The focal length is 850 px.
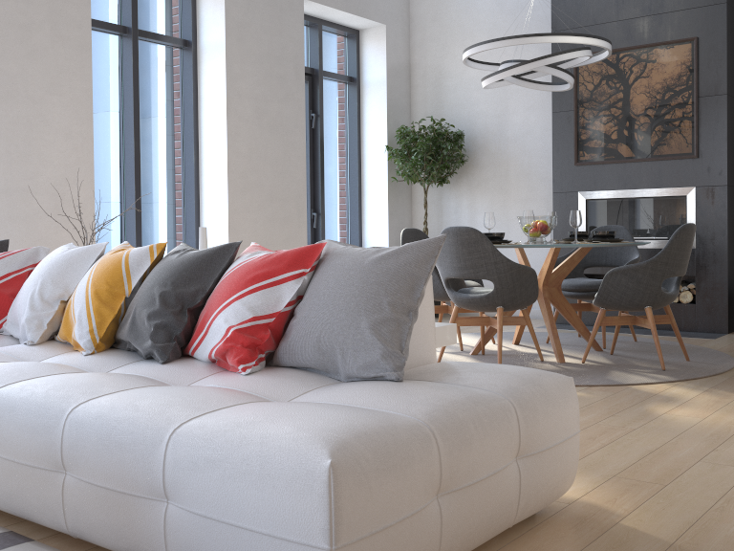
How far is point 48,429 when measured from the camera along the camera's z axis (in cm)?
227

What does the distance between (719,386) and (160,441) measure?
3607 mm

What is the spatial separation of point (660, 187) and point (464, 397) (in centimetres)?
558

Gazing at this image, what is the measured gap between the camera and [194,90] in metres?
7.05

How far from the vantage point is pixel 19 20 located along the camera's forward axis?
212 inches

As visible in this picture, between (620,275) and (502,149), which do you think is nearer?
(620,275)

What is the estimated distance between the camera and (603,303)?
5380 mm

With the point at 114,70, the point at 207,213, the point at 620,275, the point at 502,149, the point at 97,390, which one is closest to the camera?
the point at 97,390

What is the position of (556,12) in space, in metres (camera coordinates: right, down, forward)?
(1.73, -2.39, 7.73)

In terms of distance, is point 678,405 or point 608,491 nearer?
point 608,491

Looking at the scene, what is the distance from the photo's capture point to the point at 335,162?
8.81 meters

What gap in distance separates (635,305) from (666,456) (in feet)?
7.02

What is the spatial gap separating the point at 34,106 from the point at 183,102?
1778 mm

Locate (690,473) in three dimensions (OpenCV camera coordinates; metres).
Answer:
(1.13, 0.69, 3.04)

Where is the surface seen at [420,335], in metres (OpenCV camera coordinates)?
(0.18, 0.20, 2.88)

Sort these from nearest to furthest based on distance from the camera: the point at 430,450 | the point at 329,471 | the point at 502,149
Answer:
the point at 329,471 < the point at 430,450 < the point at 502,149

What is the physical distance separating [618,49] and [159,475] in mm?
6488

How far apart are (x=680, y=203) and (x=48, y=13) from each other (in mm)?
5158

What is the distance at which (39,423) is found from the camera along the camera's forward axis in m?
2.29

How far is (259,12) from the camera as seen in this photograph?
7.18 m

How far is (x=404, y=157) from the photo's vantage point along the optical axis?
8380 millimetres

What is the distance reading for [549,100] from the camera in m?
8.16

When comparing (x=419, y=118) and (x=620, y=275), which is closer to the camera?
(x=620, y=275)
